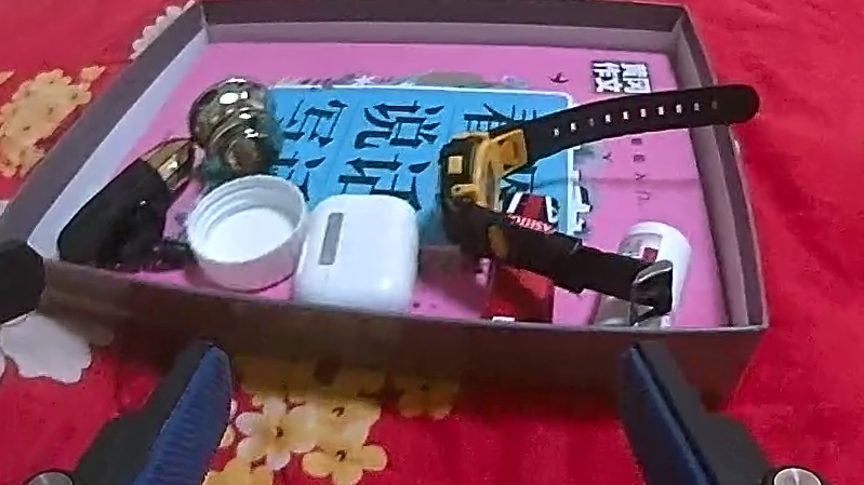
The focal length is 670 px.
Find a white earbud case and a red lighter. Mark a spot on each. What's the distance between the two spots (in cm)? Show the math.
White earbud case: pixel (354, 263), depth ~ 23.2 cm
Red lighter: pixel (519, 298), depth ~ 22.8 cm
Offset across the image ~ 5.9 cm
Depth offset = 23.2 - 22.8 = 0.4 cm
Straight-line distance = sqrt(offset across the image**2 + depth offset**2) = sqrt(5.9**2 + 0.4**2) = 5.9 cm
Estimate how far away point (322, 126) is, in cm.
33.2
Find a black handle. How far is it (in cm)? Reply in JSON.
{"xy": [114, 213], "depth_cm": 26.6}
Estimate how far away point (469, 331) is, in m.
0.200
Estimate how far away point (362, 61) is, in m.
0.380
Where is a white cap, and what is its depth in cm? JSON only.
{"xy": [246, 230], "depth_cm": 27.1}
